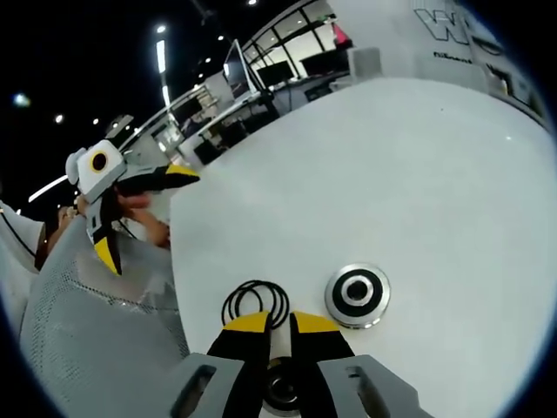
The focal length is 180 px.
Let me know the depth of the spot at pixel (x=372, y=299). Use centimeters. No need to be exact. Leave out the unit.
9
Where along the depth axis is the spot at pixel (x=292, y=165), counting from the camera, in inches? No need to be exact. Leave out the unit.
11
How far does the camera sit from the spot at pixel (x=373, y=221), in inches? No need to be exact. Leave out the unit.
6
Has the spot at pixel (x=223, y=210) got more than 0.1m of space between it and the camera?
Yes
